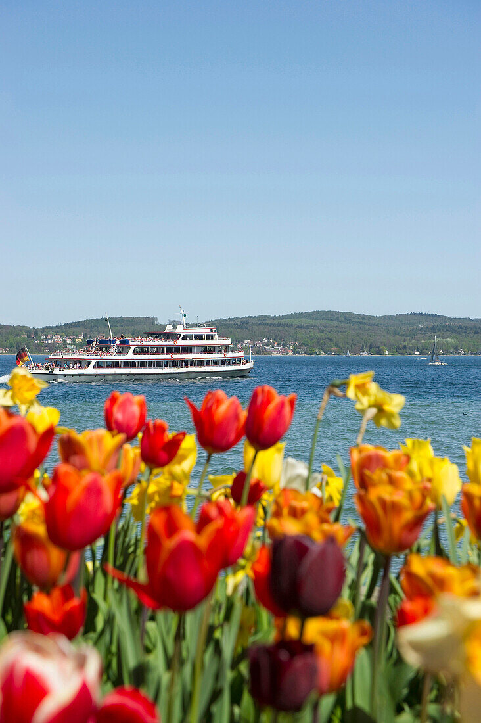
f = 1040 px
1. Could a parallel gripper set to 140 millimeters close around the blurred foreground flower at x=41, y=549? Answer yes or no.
Yes
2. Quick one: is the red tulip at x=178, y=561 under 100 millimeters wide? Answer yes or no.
Yes
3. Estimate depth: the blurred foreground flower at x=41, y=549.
835 millimeters
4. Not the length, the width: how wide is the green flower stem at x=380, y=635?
8 millimeters
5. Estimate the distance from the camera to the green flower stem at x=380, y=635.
837 millimeters
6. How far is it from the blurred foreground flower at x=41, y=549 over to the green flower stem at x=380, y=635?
281 millimeters
